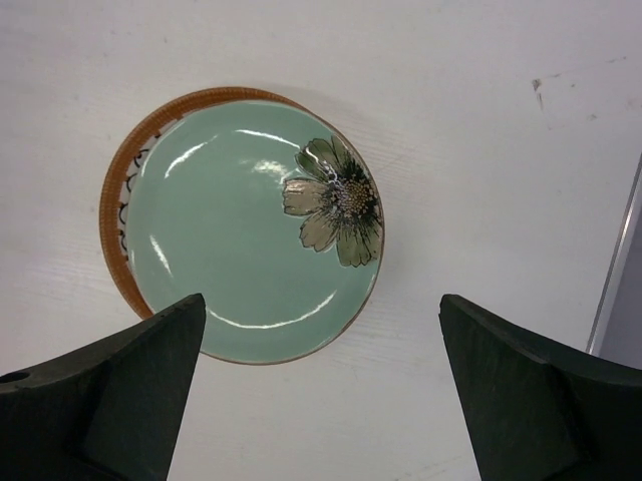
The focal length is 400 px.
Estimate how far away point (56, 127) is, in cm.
32.6
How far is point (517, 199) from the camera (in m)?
0.334
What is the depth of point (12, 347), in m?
0.348
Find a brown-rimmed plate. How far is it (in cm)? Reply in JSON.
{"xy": [112, 200], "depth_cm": 29.1}
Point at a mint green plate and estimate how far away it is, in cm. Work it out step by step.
Position in the image: (251, 230)
Endpoints: (116, 152), (369, 295)
Span in the image = √((369 - 116)² + (295 - 152)²) = 291 px
Physical span ≈ 20.9 cm
Distance = focal length · physical span / span in the image = 400 · 20.9 / 291 = 28.7 cm
